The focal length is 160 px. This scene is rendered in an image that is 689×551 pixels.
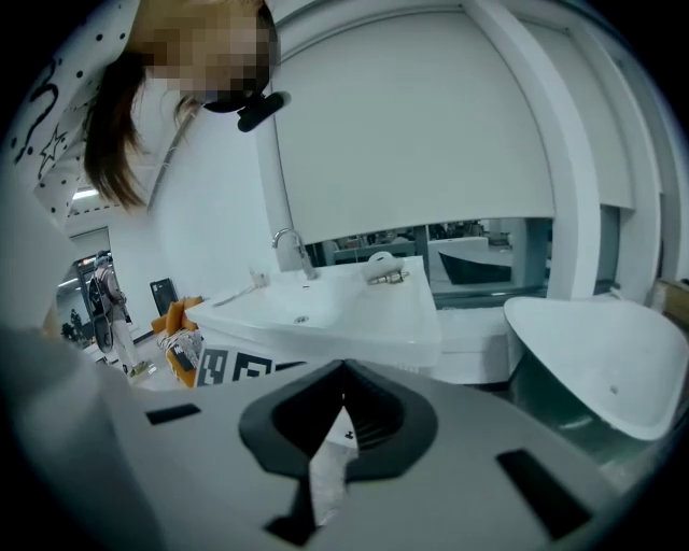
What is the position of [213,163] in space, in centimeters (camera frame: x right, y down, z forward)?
(-100.2, -86.1, 85.4)

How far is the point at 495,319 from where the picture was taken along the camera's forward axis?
67.1 centimetres

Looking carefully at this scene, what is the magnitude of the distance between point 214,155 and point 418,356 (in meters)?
1.622

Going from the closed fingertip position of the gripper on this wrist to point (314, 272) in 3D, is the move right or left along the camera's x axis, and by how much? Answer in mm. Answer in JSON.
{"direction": "left", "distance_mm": 143}

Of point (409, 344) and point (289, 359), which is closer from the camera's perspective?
point (409, 344)

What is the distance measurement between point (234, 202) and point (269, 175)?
30.7cm

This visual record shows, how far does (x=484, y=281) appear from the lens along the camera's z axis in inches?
42.93

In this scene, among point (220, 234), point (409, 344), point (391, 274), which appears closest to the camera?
point (409, 344)

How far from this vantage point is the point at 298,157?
0.817 metres

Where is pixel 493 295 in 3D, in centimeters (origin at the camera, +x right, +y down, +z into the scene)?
(90.9, 10.8, 81.5)

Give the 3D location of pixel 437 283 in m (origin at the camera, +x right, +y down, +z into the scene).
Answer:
(0.722, 0.043, 1.218)

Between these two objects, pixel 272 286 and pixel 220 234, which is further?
pixel 220 234

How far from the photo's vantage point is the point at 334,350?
10.48 inches

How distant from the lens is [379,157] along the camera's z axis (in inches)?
26.85

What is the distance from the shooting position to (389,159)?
2.201 feet

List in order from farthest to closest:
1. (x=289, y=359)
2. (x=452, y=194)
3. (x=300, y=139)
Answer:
1. (x=300, y=139)
2. (x=452, y=194)
3. (x=289, y=359)

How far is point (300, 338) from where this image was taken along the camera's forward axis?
0.291m

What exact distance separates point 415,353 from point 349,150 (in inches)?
36.42

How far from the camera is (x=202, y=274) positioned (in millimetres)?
1316

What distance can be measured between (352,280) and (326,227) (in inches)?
16.30

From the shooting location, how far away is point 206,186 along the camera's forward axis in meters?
0.949

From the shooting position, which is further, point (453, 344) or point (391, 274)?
point (453, 344)

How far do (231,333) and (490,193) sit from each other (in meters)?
1.137

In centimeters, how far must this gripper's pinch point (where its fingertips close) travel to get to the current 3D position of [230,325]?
43.0

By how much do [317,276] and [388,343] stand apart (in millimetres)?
572

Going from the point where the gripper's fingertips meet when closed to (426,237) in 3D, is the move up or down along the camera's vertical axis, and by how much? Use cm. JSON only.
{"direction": "up", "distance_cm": 26.0}

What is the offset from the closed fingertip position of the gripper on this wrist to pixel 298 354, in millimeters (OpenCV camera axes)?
(-97, 108, 209)
